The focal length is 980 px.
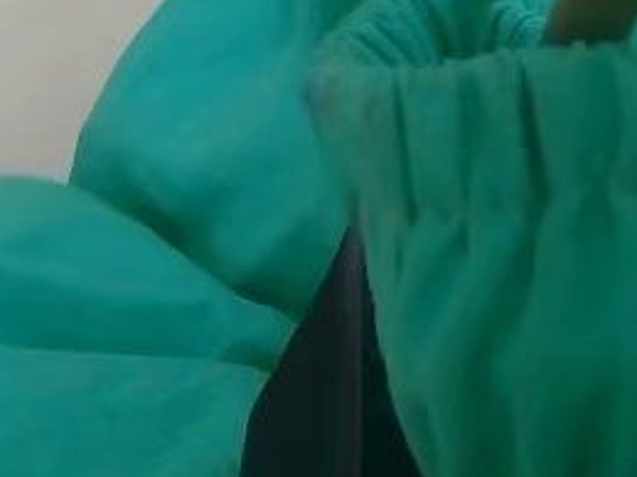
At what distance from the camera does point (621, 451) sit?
0.197 ft

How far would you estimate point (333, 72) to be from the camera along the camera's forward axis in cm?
6.6

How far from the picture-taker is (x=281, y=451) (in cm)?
6.9

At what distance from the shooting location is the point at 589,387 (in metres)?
0.060

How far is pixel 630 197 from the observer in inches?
2.38

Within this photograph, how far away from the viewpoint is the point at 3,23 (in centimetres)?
27.2

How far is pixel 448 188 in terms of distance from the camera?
0.062m

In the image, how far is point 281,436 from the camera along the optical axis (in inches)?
2.74

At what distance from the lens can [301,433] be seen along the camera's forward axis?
6.8cm
